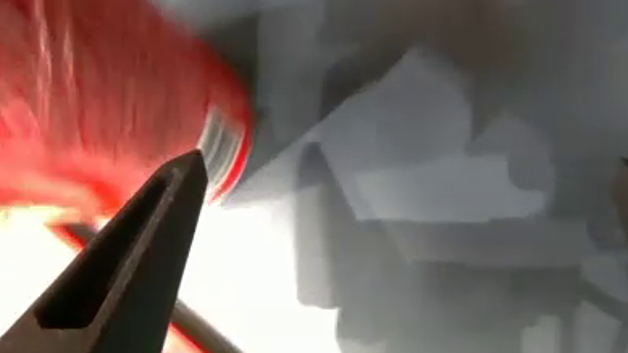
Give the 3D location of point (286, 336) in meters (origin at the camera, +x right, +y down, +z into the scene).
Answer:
(-0.009, 0.058, 0.191)

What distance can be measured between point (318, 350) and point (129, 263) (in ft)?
0.372

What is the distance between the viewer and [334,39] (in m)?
0.210

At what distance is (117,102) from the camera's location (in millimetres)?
114

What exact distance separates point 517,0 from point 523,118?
0.049 m

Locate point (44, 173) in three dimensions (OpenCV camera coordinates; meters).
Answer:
(-0.051, -0.001, 0.108)

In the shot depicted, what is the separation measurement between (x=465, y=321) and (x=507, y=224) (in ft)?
0.127

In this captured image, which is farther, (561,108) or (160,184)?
(561,108)

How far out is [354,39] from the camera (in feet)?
0.684

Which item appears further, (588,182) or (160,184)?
(588,182)

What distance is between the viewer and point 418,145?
197 mm

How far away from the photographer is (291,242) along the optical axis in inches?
7.75

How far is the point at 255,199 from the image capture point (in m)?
0.202

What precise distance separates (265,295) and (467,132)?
0.097 m

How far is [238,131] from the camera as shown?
190mm

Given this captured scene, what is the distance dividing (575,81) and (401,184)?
0.259ft

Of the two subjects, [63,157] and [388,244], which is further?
[388,244]

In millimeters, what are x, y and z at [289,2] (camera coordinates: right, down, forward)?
(-9, -70, 215)

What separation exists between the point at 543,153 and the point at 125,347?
0.528 feet

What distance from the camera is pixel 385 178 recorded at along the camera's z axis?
0.197 meters

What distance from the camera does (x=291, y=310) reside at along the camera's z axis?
7.58 inches
